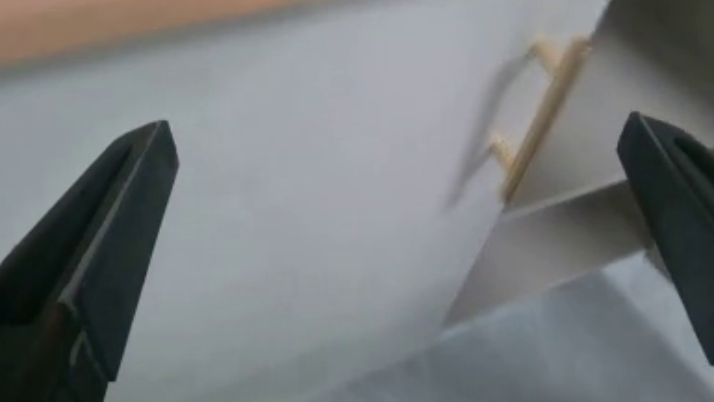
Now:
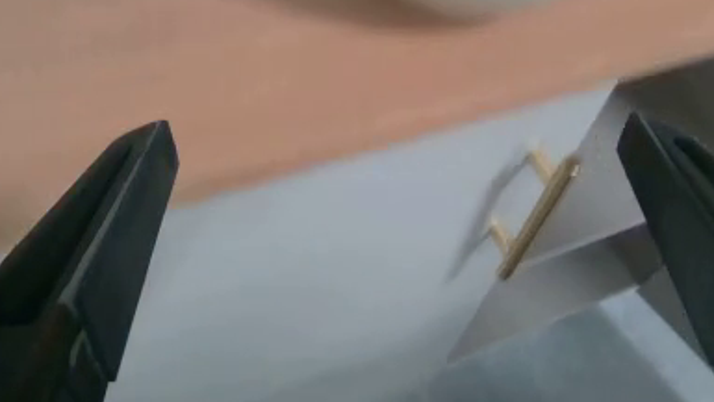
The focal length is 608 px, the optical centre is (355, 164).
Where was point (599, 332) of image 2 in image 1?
[605, 300]
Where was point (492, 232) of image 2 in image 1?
[494, 150]
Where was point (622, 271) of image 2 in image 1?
[626, 231]
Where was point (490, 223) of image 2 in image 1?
[491, 139]
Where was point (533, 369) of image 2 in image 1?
[537, 338]
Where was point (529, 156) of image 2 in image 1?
[534, 48]
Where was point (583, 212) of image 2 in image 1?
[590, 155]
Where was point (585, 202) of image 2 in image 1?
[592, 146]
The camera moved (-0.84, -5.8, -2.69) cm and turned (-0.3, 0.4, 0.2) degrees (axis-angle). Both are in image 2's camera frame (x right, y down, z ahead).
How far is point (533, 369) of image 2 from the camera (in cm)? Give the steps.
Match in image 1: (537, 338)
Lens distortion: small
Without the rotation = (537, 338) rotated by (0.3, -0.4, -0.2) degrees = (533, 334)
Parallax in y = 334 − 369 = -35 px
Pixels from centre = 334 − 164 = 170 px
Depth = (focal length × move down − pixels from centre × move ahead) / parallax = (608 × (-5.8) − 170 × (-2.69)) / (-35) = (-3526.4 − (-457.3)) / (-35) = -3069.1 / (-35) = 87.7 cm
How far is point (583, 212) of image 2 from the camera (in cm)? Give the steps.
Match in image 1: (590, 155)
Lens distortion: small
Without the rotation = (590, 155) rotated by (0.3, -0.4, -0.2) degrees = (585, 151)
Parallax in y = 151 − 212 = -61 px
Pixels from centre = 151 − 164 = -13 px
Depth = (focal length × move down − pixels from centre × move ahead) / parallax = (608 × (-5.8) − (-13) × (-2.69)) / (-61) = (-3526.4 − 34.97) / (-61) = -3561.37 / (-61) = 58.4 cm
